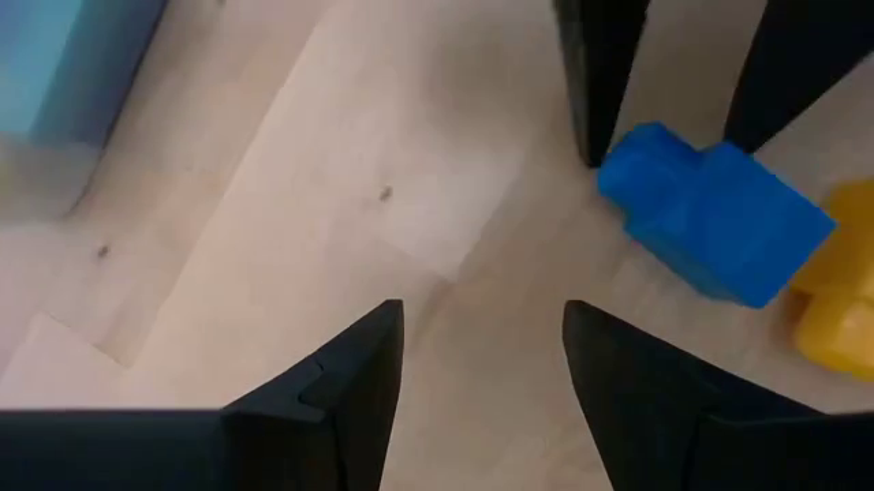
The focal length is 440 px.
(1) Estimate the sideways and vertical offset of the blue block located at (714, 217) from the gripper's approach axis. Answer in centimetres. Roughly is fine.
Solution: right by 7 centimetres, then up by 2 centimetres
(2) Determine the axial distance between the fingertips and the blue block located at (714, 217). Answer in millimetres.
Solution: 20 millimetres
